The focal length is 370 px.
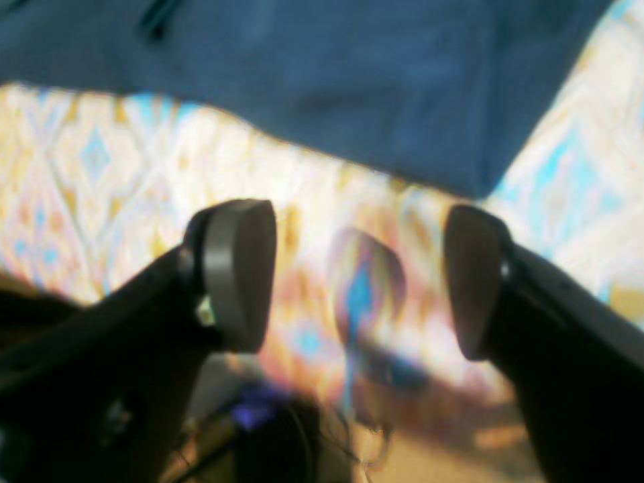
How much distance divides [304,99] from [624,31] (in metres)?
0.107

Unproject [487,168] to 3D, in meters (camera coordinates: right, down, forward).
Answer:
(0.054, -0.024, 0.115)

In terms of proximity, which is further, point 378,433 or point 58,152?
point 58,152

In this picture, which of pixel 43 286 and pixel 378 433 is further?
pixel 43 286

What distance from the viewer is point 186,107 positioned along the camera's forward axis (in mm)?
190

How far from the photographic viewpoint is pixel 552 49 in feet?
0.340

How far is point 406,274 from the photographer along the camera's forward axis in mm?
132

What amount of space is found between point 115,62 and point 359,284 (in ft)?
0.616

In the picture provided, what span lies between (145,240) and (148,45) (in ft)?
0.336

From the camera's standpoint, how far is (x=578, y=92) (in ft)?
0.331

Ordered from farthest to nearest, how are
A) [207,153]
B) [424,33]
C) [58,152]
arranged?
[58,152]
[207,153]
[424,33]

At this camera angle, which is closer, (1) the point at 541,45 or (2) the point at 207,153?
(1) the point at 541,45

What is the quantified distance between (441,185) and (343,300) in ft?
0.192

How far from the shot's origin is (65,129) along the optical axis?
0.249 meters

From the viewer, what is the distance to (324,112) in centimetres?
14.6

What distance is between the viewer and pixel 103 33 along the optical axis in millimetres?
216

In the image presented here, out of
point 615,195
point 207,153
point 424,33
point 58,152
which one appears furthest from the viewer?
point 58,152

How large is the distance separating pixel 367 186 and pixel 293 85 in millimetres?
54

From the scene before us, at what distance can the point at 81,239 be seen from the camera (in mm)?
247

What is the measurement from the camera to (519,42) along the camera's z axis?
0.108m

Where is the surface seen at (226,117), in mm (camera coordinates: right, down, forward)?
(-44, -58, 176)

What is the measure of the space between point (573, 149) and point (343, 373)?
114mm

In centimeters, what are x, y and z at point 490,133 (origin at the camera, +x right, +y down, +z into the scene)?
(5.5, -3.5, 11.4)
